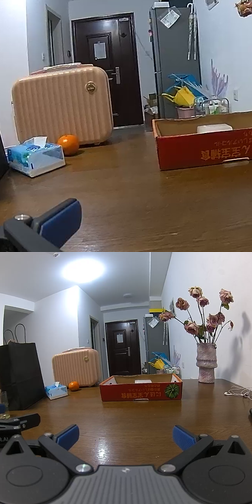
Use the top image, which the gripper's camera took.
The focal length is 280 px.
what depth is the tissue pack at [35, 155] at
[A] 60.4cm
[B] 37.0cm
[A]
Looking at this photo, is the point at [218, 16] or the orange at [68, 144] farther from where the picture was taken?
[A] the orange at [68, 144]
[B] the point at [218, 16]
[B]
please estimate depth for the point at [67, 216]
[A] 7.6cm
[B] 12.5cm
[B]
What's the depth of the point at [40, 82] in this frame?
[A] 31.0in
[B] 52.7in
[A]
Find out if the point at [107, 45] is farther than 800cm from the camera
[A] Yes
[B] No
[B]
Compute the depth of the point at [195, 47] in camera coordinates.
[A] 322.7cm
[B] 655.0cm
[A]
